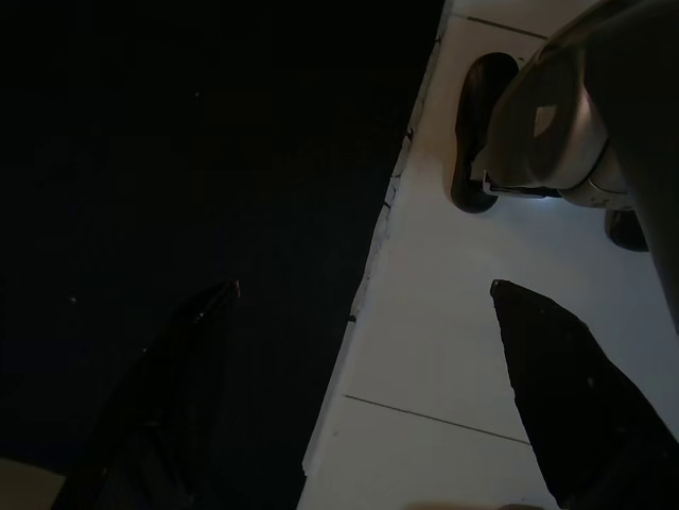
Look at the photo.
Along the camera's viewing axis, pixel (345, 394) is 652 mm out.
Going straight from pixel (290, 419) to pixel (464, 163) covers 452 mm.
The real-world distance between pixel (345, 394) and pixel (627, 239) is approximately 447 mm.
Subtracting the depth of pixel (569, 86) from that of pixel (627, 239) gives 360 mm.
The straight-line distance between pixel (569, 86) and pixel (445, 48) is 381 mm.
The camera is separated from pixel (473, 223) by 575 mm.
